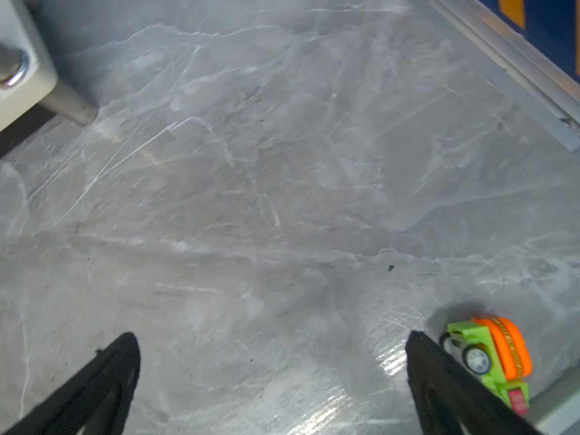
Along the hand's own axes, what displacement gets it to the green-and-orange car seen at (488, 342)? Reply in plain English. Using the gripper's own axes, the move from the fingertips to the green-and-orange car seen at (488, 342) is 123 millimetres right, 52 millimetres down and 37 millimetres forward.
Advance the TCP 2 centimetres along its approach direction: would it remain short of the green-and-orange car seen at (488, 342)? Yes
